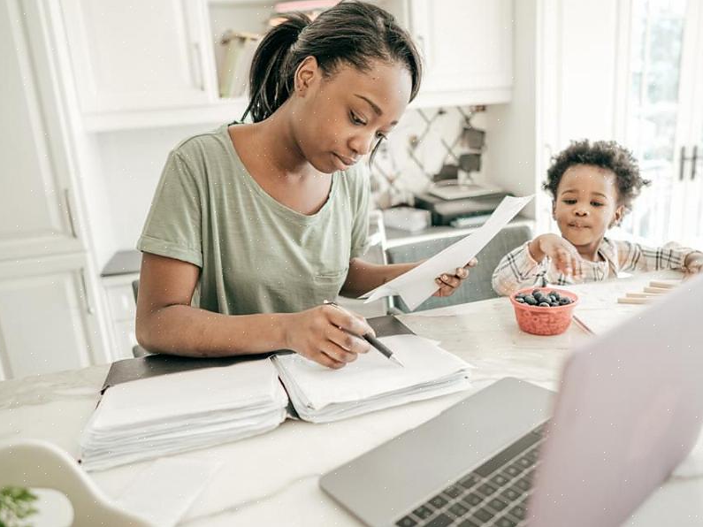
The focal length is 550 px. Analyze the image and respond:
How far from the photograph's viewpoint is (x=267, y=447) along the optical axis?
2.28ft

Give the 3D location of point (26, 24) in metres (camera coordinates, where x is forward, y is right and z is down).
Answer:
(1.90, -1.12, -0.82)

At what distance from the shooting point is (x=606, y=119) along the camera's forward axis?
8.94ft

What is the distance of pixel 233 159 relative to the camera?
112 cm

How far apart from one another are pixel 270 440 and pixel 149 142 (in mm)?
2193

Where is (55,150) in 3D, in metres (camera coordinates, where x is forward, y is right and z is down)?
(2.02, -1.08, -0.41)

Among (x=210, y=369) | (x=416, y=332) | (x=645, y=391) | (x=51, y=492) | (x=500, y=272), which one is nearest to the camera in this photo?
(x=645, y=391)

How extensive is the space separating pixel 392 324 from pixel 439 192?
1861 millimetres

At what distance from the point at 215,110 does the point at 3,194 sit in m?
0.85

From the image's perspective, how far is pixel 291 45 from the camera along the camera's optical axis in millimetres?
1188

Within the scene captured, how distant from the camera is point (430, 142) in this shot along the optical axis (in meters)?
2.91

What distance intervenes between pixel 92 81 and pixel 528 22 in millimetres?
1877

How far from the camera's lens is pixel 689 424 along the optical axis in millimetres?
594

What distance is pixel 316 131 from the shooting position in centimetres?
102

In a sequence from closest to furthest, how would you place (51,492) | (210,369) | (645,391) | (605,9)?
1. (645,391)
2. (51,492)
3. (210,369)
4. (605,9)

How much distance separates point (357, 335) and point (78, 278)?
170 centimetres

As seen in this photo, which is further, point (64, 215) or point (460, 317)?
point (64, 215)

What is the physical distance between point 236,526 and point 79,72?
6.75 ft

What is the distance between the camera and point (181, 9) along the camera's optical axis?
7.06ft

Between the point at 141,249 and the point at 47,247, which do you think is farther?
the point at 47,247

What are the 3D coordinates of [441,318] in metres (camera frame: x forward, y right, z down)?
(1.11, 0.18, 0.11)

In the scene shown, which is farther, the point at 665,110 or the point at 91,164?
the point at 665,110

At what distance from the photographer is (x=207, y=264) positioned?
1141 mm
